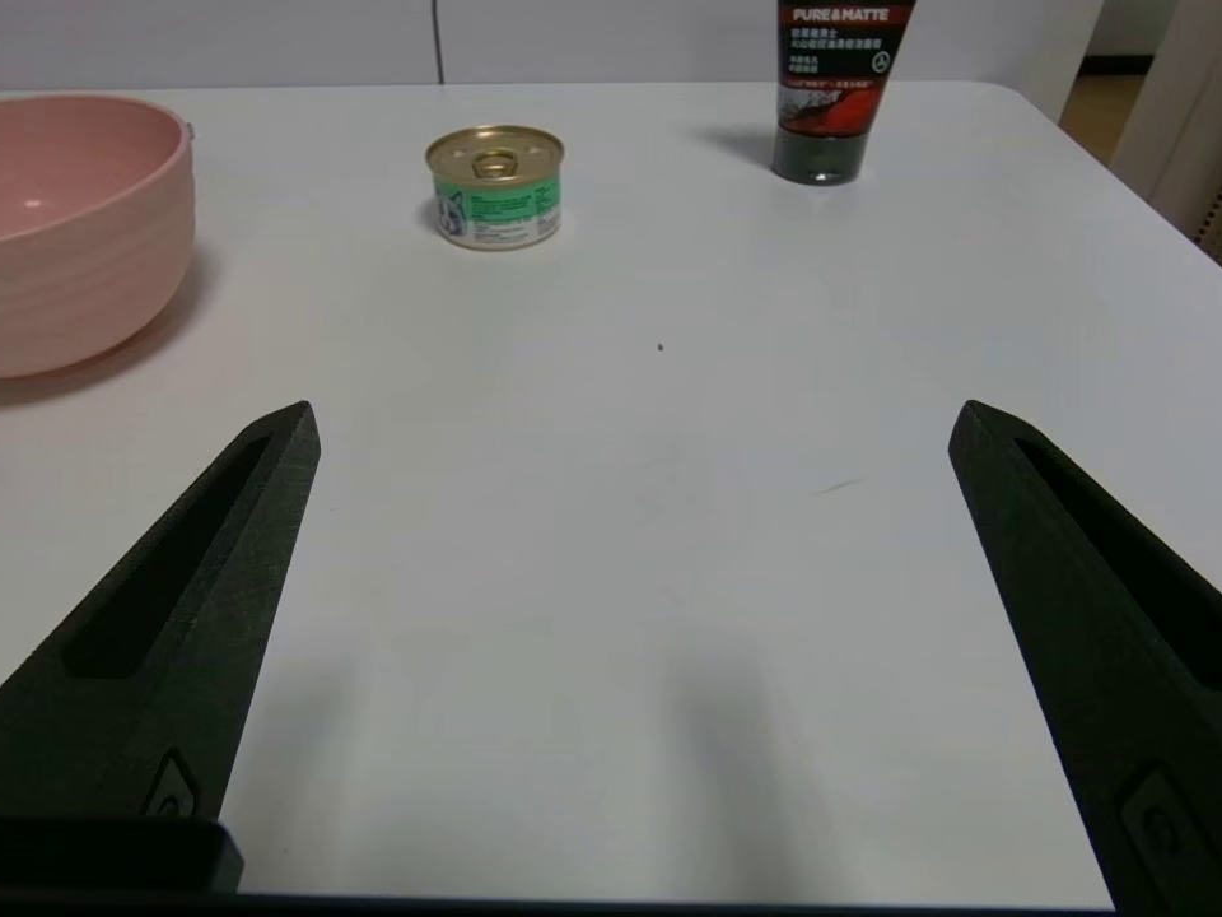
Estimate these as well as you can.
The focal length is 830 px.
For a 0.1 m opening, is the can located at (494, 161) narrow enough? Answer yes or no.

Yes.

What is the depth value of the can located at (494, 161)? A rough figure will do.

Roughly 0.39 m.

